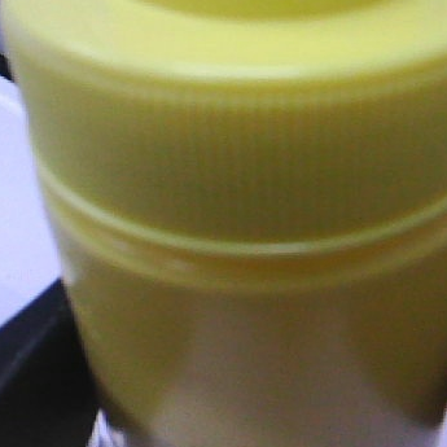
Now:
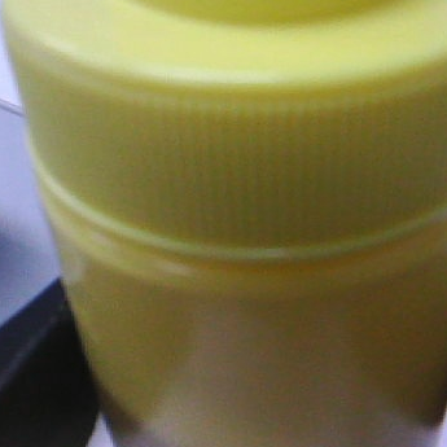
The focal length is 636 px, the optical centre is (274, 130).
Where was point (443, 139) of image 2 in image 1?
moved
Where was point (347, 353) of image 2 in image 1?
moved
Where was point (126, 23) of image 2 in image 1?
moved
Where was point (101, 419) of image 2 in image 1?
on the gripper
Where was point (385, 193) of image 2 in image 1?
moved
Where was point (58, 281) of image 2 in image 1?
on the gripper
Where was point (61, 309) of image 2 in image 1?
on the gripper
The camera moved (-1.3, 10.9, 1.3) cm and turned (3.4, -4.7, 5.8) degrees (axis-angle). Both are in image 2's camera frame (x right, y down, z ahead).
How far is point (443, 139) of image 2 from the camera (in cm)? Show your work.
In image 1: it moved, so can't triangulate
Depth ~ 6.2 cm
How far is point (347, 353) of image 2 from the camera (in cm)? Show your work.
In image 1: it moved, so can't triangulate
Depth ~ 7.2 cm
